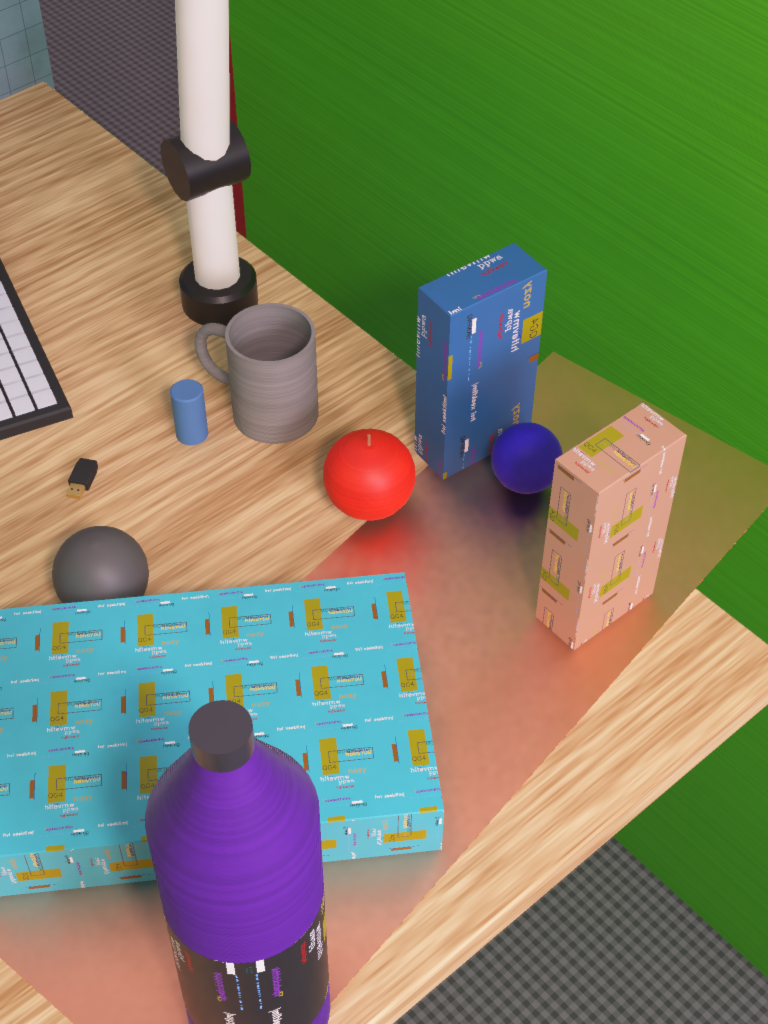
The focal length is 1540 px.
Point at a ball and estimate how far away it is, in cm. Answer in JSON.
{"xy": [99, 566], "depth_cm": 109.8}
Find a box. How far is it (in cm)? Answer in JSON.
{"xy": [608, 523], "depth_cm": 103.7}
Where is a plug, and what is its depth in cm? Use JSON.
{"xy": [81, 477], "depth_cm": 123.1}
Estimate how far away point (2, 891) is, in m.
0.993
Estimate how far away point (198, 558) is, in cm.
118.8
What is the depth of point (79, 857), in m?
0.973
